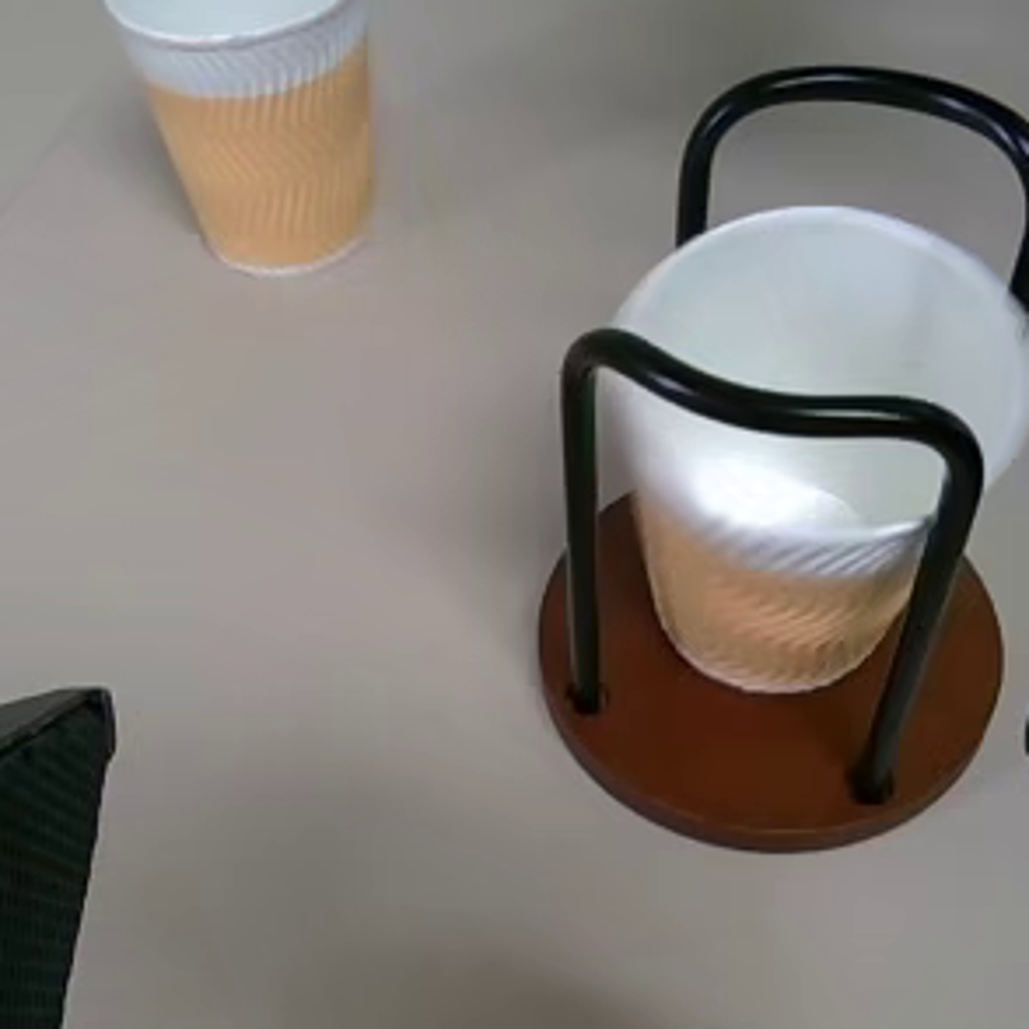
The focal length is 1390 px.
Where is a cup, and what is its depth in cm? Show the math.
Location: (239, 12)
Endpoints: (162, 129), (365, 44)
Size in the image = sqrt((365 - 162)^2 + (129 - 44)^2) = 220 px
Physical size ≈ 6.2 cm
Distance = focal length * physical size / size in the image = 1390 * 6.2 / 220 = 39.2 cm
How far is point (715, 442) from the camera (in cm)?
23.9
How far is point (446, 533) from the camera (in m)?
0.358
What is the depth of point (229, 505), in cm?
37.4
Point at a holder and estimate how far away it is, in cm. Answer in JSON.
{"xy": [740, 768], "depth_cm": 30.3}
